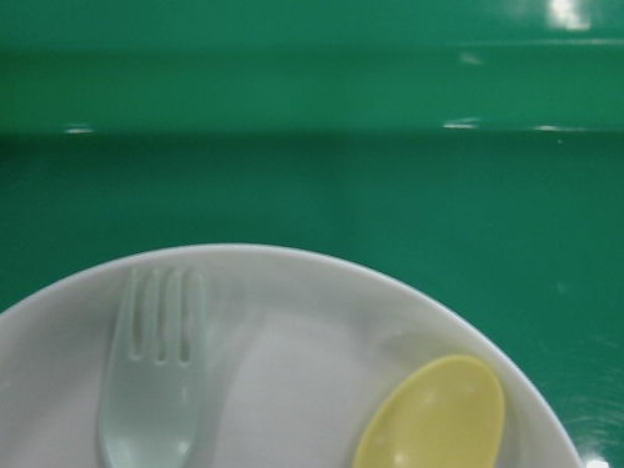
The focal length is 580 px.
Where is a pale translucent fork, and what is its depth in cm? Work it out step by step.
Location: (152, 390)
Opposite edges: (99, 427), (194, 441)
Size in pixels = √((194 - 99)² + (441 - 427)²) = 96 px
True size ≈ 2.4 cm
Depth = focal length × true size / size in pixels = 580 × 2.4 / 96 = 14.5 cm
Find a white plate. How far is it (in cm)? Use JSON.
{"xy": [313, 336], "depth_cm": 15.3}
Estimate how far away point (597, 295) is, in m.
0.16
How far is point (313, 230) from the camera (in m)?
0.16
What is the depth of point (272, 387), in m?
0.15
